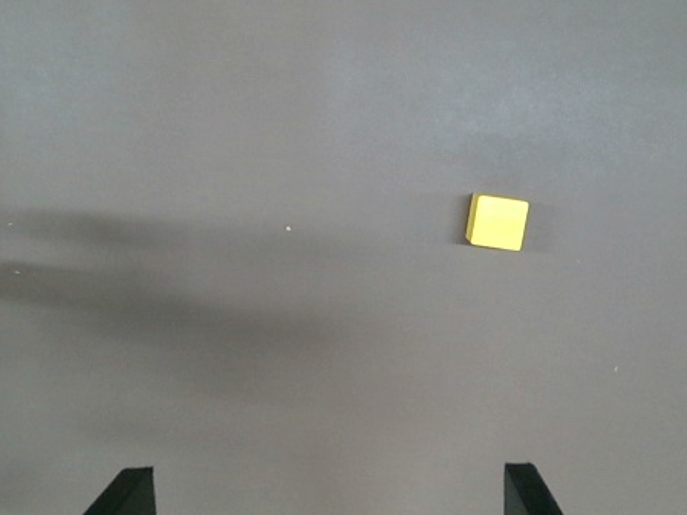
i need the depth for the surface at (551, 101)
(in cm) 60 centimeters, roughly.
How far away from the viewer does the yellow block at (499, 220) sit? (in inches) Roughly 23 inches.
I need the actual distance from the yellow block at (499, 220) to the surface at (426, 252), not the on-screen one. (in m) My estimate is 0.09 meters.
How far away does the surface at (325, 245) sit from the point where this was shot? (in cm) Maybe 65 centimeters.
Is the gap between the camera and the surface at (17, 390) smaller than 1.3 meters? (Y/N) Y
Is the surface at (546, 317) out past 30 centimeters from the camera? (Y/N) Y
